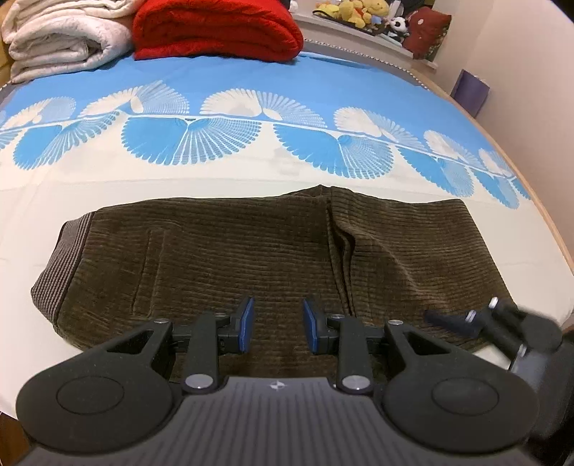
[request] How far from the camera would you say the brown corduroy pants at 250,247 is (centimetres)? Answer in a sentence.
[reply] It's 29.3 cm away.
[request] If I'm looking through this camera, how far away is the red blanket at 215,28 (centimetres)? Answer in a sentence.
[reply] I'd say 60.3 cm.
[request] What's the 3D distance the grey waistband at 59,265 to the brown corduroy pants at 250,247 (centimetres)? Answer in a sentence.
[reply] They're about 21.4 cm apart.
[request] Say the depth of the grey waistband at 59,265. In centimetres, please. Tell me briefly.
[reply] Estimated at 20.2 cm.
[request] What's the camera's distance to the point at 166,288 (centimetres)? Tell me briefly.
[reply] Depth: 24.0 cm.
